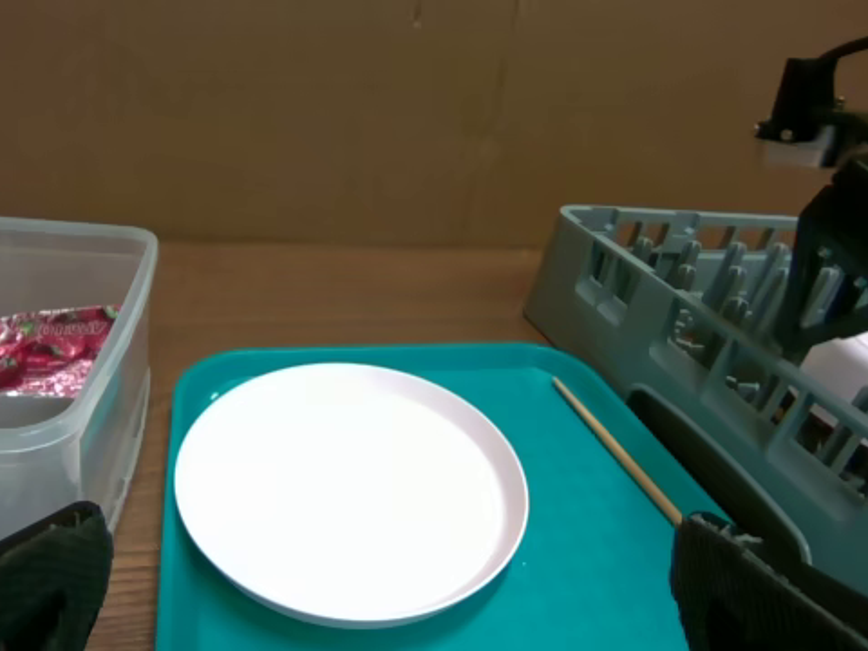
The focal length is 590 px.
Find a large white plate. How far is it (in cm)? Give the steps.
Pixel: (353, 494)
Endpoints: (176, 495), (527, 495)
Apparent size = 527 - 176 = 351 px
True size: about 18.4 cm
Depth = focal length * true size / apparent size = 590 * 18.4 / 351 = 30.9 cm
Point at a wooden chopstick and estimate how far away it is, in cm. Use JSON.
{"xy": [603, 434], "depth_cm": 40.2}
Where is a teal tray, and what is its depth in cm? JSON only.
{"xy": [579, 594], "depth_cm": 29.2}
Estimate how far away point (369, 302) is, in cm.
53.0
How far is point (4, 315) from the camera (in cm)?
34.3
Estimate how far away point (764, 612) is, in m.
0.07
